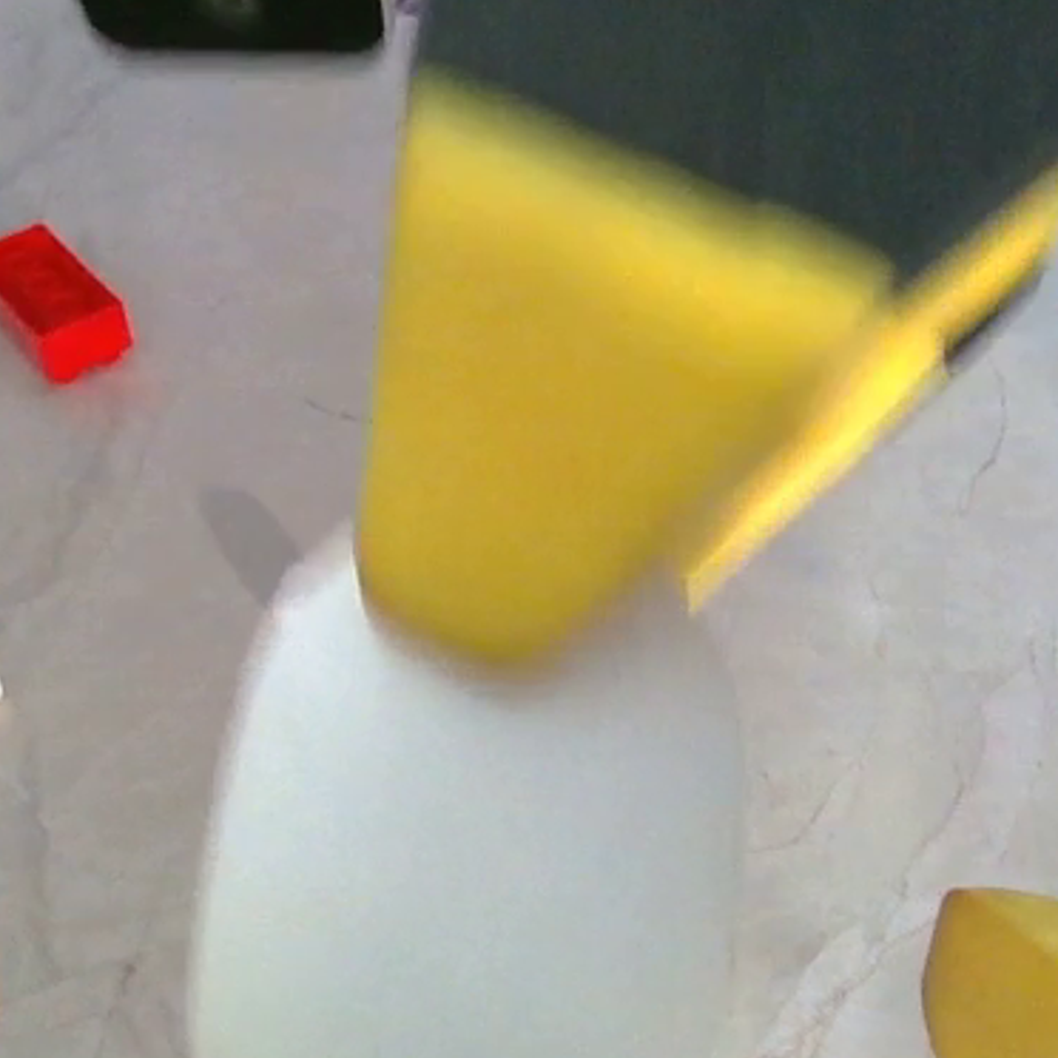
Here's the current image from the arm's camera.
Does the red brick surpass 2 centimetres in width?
Yes
